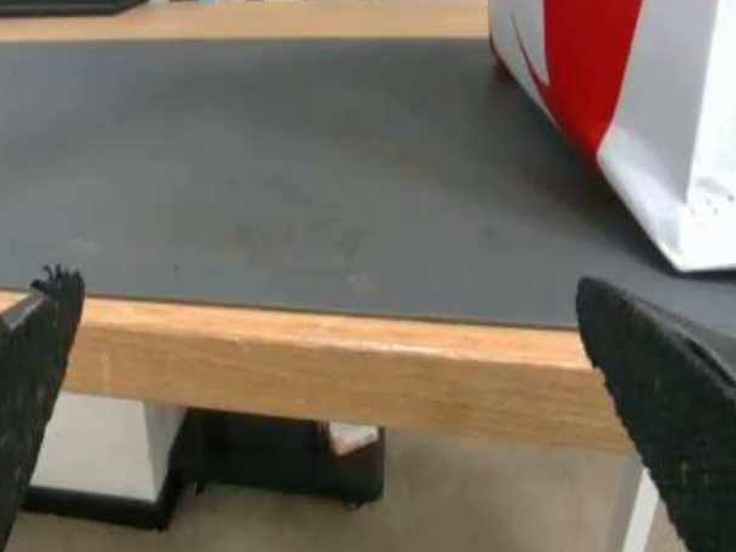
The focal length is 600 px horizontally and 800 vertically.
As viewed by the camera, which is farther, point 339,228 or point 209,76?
point 209,76

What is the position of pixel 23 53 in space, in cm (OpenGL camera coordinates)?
(-32.3, 15.8, -52.0)

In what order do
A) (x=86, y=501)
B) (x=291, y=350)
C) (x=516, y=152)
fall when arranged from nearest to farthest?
(x=291, y=350), (x=516, y=152), (x=86, y=501)

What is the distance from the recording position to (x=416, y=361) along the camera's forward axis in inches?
7.89

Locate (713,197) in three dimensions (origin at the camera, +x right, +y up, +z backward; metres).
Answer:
(0.115, 0.020, -0.218)

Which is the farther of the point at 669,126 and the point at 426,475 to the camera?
the point at 426,475

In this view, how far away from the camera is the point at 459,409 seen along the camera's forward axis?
8.12 inches

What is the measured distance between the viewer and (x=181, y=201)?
275 millimetres

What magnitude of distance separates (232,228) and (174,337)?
6.0cm

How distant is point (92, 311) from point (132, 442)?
3.215 feet

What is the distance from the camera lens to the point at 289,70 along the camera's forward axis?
46.1cm

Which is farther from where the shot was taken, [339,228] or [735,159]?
[339,228]

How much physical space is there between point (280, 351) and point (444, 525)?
3.495ft

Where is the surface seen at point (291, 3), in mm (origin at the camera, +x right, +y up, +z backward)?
(-98, 259, -746)

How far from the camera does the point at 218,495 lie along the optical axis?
121.3cm

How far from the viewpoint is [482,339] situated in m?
0.203

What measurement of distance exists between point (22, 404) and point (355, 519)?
1147 mm

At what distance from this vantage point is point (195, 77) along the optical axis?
1.474 feet

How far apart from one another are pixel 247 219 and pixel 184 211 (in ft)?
0.108

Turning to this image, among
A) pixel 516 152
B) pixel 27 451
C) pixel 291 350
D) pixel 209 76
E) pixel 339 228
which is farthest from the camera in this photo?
pixel 209 76

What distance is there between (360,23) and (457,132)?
30.5cm

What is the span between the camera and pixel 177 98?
40.2 centimetres

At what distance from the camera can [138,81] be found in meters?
0.437
